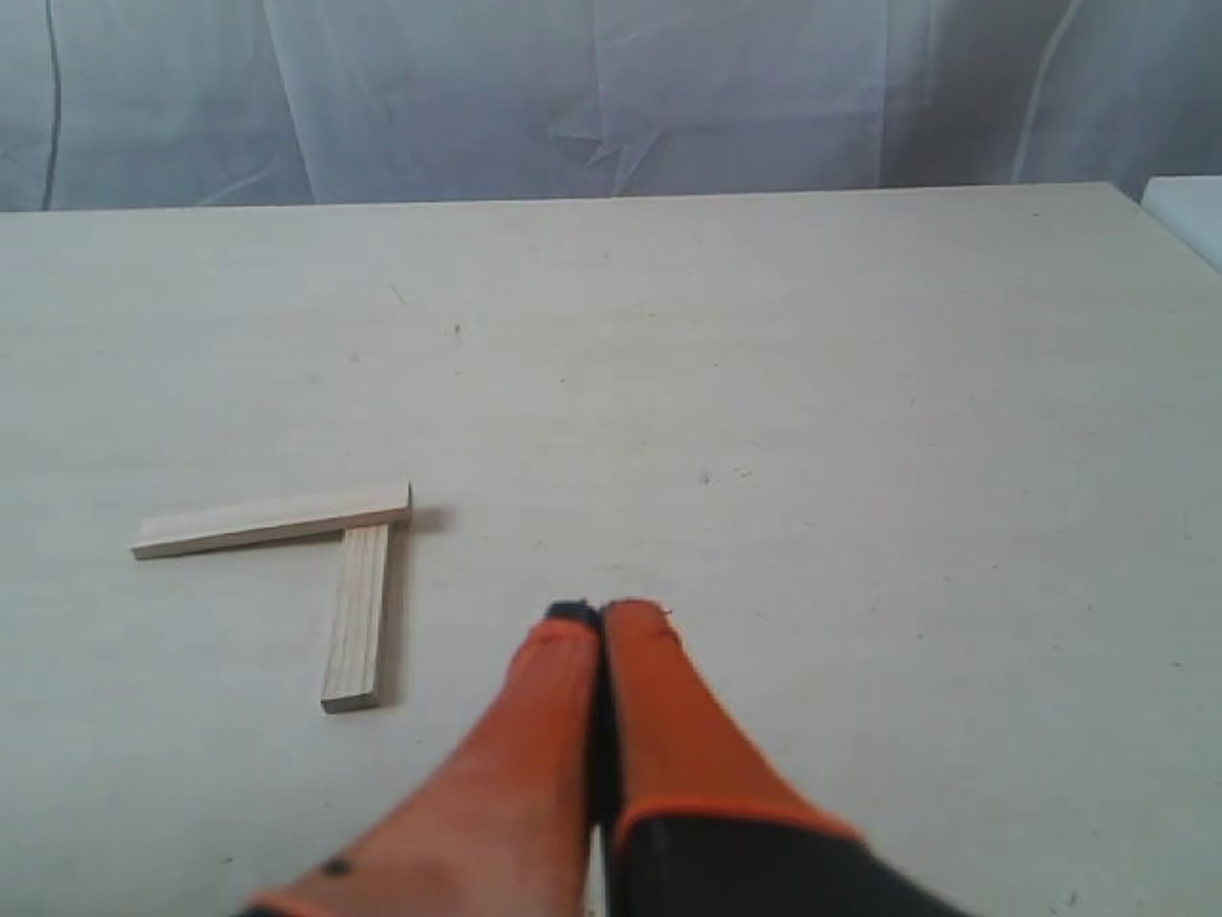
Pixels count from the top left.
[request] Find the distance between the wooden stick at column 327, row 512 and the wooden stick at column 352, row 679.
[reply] 8.6 cm
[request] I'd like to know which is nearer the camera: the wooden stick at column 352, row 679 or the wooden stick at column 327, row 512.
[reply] the wooden stick at column 352, row 679
